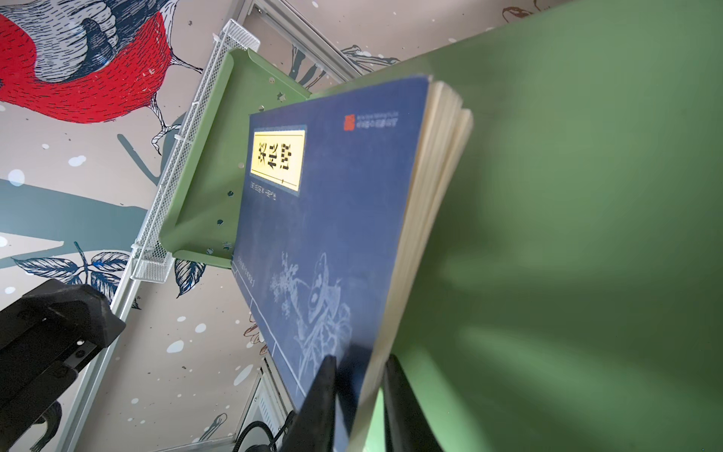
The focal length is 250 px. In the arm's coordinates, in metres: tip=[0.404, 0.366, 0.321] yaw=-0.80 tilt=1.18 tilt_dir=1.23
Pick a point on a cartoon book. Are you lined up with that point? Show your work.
Cartoon book: at (352, 159)
Where the gripper would land if it went straight down: (357, 367)
Gap right in the image ≈ 0.022 m
Gap up in the image ≈ 0.065 m
Image right, in the arm's axes = (cos(yaw), sin(yaw)) = (cos(-0.80), sin(-0.80)) = (0.697, -0.717)
Image up, in the arm's axes = (-sin(yaw), cos(yaw)) = (0.717, 0.697)
Move = gap right · image right + gap up · image up = 0.022 · (0.697, -0.717) + 0.065 · (0.717, 0.697) = (0.062, 0.030) m
Goal = tip + move = (0.404, 0.366) + (0.062, 0.030) = (0.466, 0.396) m
Length of the move = √(0.062² + 0.030²) = 0.069 m
Lined up (within 0.02 m)? 0.069 ≥ 0.02, so no
